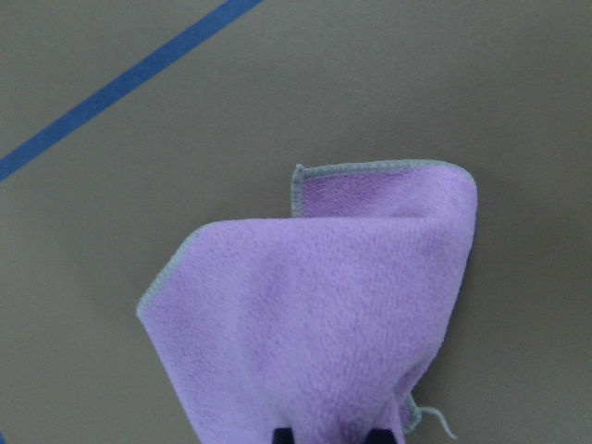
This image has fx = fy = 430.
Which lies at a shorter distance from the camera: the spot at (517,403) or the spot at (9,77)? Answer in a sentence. Of the spot at (517,403) and the spot at (9,77), the one in front from the camera's view is the spot at (517,403).
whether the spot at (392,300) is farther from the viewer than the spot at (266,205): No.
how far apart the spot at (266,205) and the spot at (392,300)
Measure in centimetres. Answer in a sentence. distance from the spot at (266,205) to the spot at (392,300) is roughly 8.8cm
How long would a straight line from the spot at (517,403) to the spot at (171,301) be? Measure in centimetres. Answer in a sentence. The actual distance between the spot at (517,403) and the spot at (171,301) is close to 16.3cm.
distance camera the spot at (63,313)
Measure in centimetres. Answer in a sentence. The image puts the spot at (63,313) at a depth of 23.0cm.
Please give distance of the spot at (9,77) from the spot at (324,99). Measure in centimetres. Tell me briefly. Straight-line distance, the spot at (9,77) to the spot at (324,99): 16.8cm.
